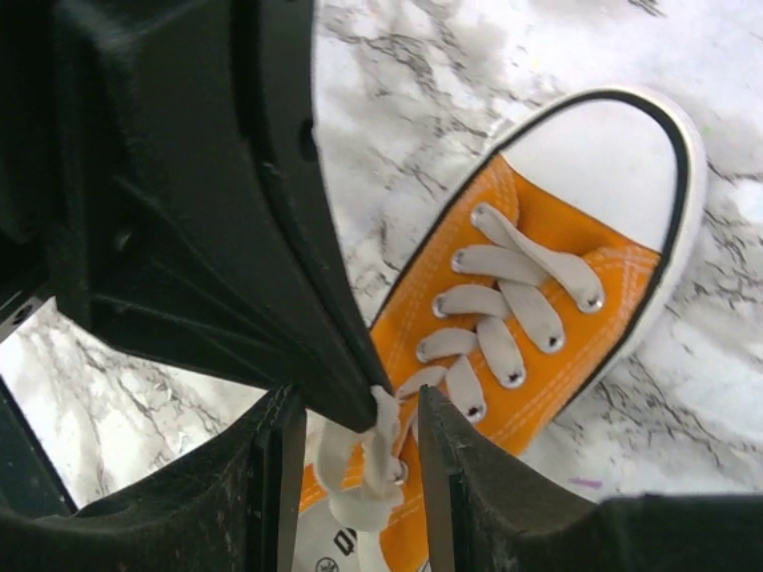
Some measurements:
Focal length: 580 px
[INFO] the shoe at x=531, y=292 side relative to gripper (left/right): right
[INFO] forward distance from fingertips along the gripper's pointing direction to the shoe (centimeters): 4.4
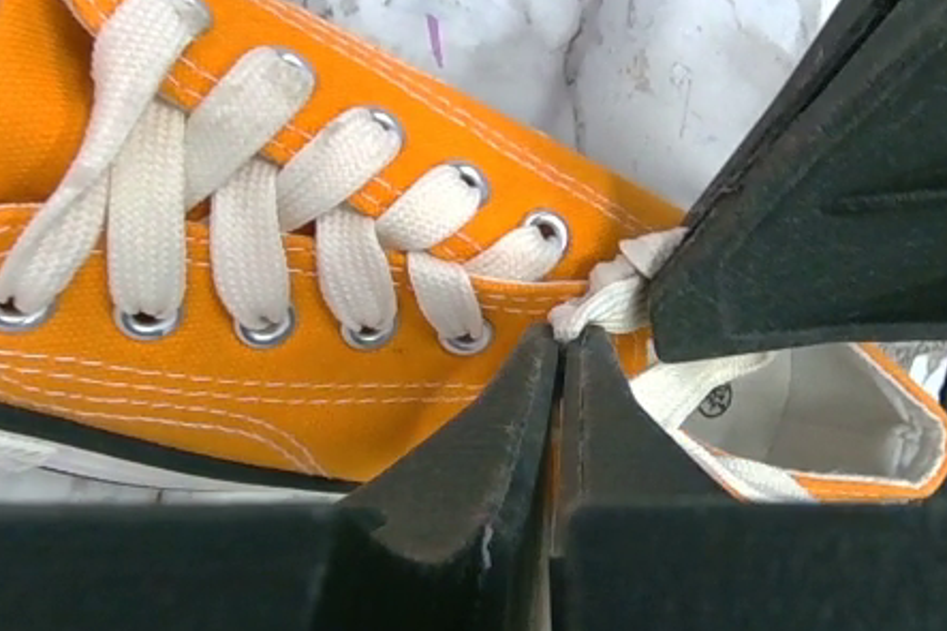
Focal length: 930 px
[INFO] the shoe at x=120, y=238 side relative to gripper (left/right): left
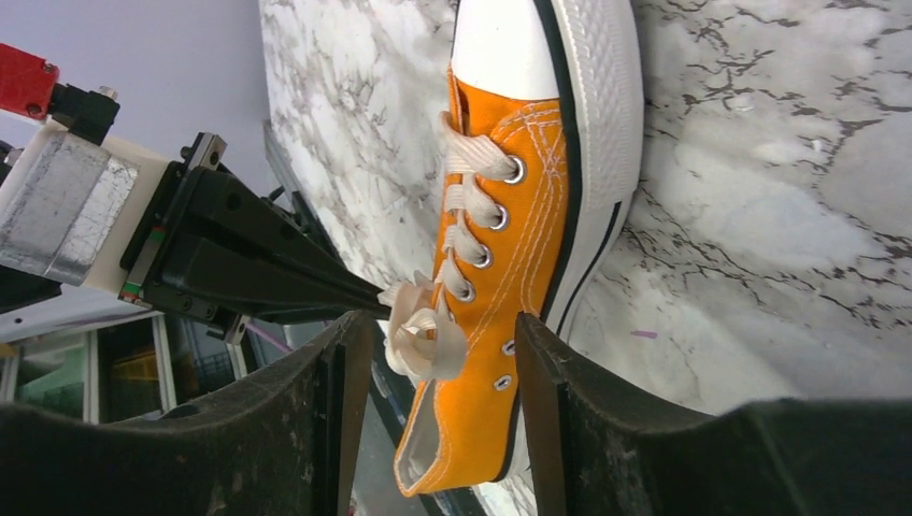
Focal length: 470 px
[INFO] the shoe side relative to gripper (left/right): right
